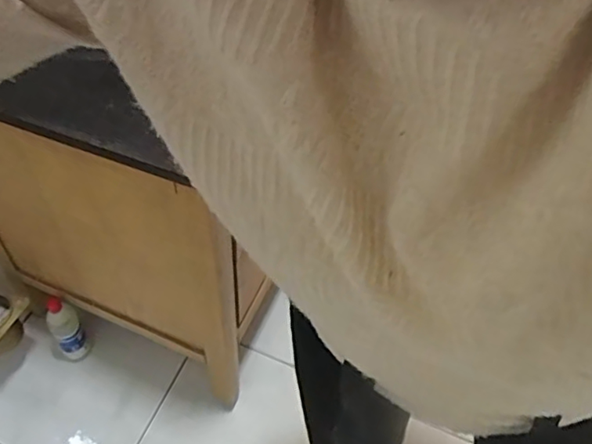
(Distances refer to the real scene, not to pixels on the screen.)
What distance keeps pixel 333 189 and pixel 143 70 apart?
0.275ft

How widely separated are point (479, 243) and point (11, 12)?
168 millimetres

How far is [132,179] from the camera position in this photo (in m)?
0.743

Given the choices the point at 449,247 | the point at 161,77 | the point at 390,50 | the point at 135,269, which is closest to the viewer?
the point at 390,50

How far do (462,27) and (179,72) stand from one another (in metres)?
0.106

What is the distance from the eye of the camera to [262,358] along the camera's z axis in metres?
1.292

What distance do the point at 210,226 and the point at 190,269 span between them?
0.144m

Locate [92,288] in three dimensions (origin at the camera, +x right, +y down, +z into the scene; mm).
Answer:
(-419, 135, 1128)

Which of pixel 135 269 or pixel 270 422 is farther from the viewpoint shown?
pixel 270 422

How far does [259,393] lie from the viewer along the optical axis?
1.258 metres

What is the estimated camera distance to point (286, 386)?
1.258 metres

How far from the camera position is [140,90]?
0.201 m

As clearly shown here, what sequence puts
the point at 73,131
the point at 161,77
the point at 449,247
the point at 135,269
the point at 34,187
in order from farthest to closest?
the point at 135,269, the point at 34,187, the point at 73,131, the point at 161,77, the point at 449,247

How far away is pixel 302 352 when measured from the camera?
2.215 ft

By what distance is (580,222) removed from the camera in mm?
144

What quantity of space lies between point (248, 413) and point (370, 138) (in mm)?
1150

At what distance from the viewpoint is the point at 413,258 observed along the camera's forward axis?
0.591 feet

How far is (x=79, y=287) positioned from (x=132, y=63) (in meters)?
1.055

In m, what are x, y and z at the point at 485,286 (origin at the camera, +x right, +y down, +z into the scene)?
(0.054, 0.018, 0.166)

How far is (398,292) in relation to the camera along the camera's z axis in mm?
200

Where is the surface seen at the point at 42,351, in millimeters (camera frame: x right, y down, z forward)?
(-607, 307, 1324)
